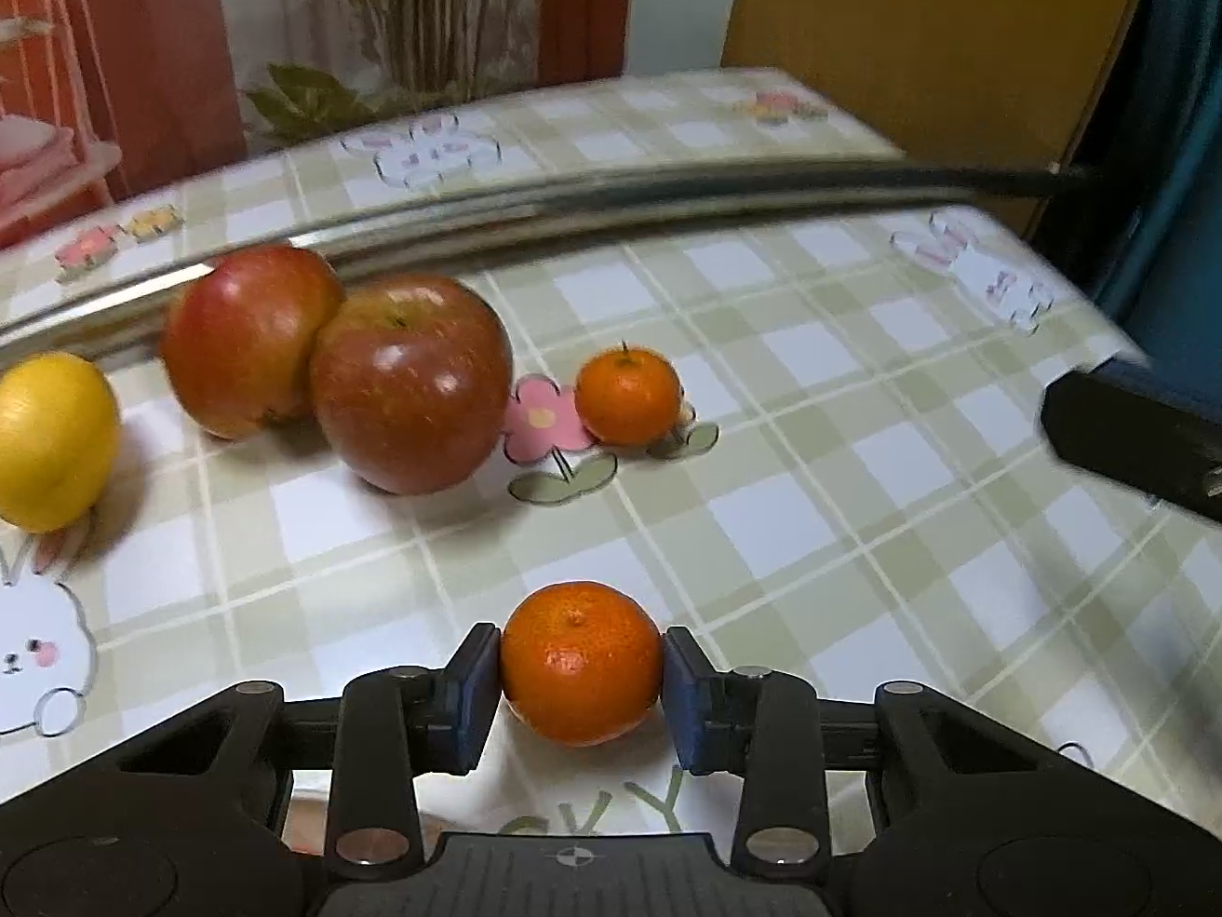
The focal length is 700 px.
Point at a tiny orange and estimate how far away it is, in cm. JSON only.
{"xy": [582, 654], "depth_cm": 13.6}
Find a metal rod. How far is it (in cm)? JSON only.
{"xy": [116, 318], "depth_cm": 23.4}
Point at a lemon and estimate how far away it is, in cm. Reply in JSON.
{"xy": [44, 437], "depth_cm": 17.1}
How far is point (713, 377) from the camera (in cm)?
26.4
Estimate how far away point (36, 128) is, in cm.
38.0
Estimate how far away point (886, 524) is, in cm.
22.8
